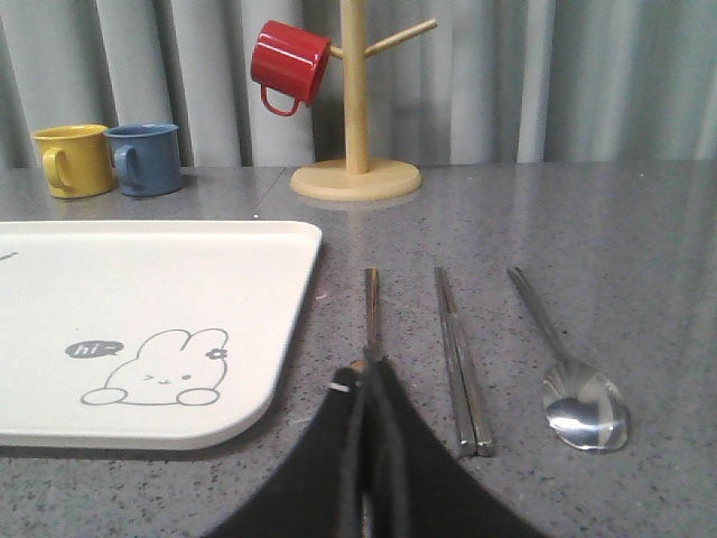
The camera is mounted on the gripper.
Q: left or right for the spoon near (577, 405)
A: Right.
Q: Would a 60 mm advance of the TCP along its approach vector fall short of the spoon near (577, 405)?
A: Yes.
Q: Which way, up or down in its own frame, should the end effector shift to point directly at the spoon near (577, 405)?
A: Down.
